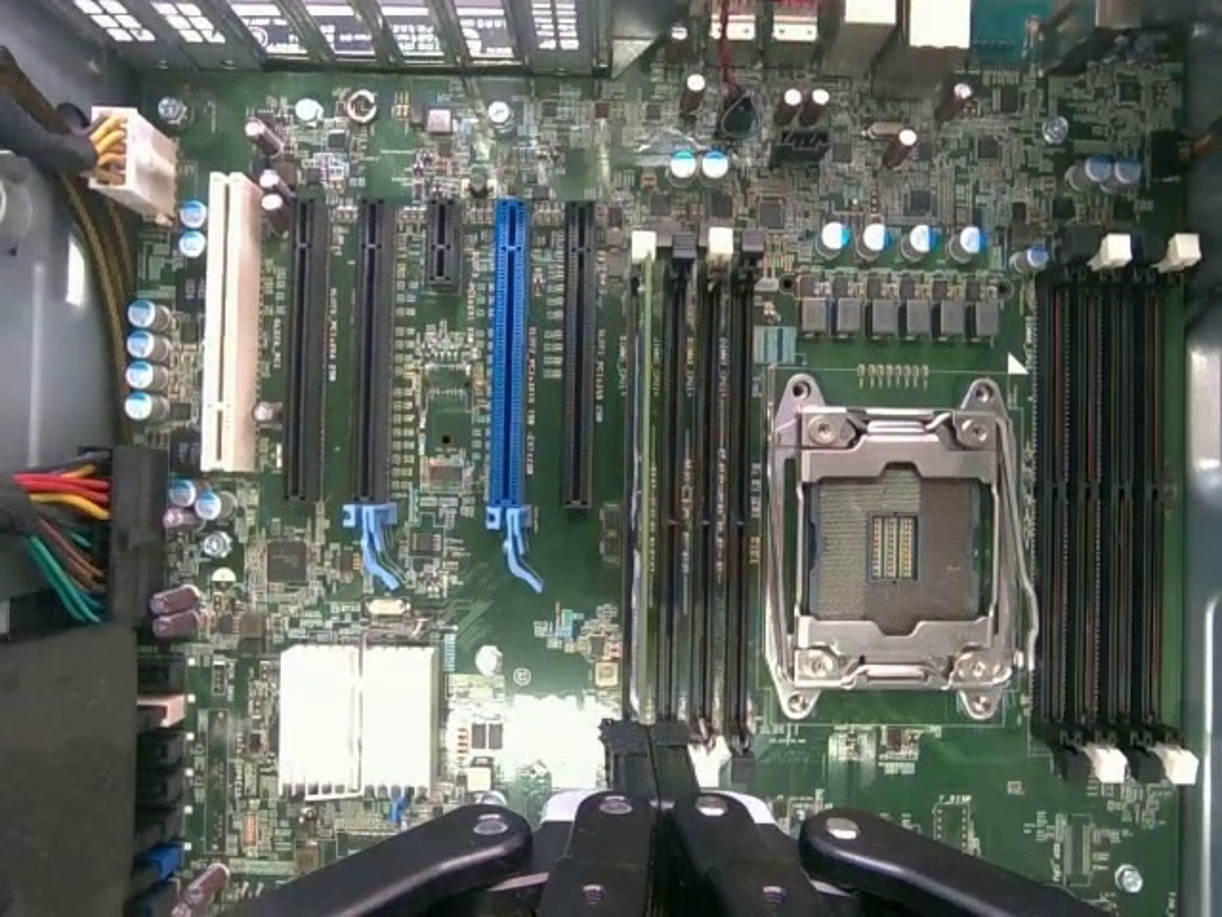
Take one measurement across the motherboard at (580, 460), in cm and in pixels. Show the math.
Physical size: about 30.6 cm
Edges: (170, 458), (1180, 465)
Size in pixels = sqrt((1180 - 170)^2 + (465 - 458)^2) = 1010 px
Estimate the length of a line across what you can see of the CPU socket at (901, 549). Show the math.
Physical size: about 8.3 cm
Edges: (900, 687), (903, 409)
Size in pixels = sqrt((903 - 900)^2 + (687 - 409)^2) = 278 px
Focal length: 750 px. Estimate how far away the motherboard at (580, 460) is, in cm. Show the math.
Depth = focal length * physical size / size in pixels = 750 * 30.6 / 1010 = 22.7 cm
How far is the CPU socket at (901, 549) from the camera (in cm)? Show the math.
Depth = focal length * physical size / size in pixels = 750 * 8.3 / 278 = 22.4 cm
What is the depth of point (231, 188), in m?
0.213
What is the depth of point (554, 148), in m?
0.229
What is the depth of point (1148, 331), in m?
0.227
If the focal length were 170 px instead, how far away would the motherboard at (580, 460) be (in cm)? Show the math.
Depth = focal length * physical size / size in pixels = 170 * 30.6 / 1010 = 5.2 cm
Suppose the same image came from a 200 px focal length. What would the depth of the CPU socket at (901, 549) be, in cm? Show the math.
Depth = focal length * physical size / size in pixels = 200 * 8.3 / 278 = 6.0 cm
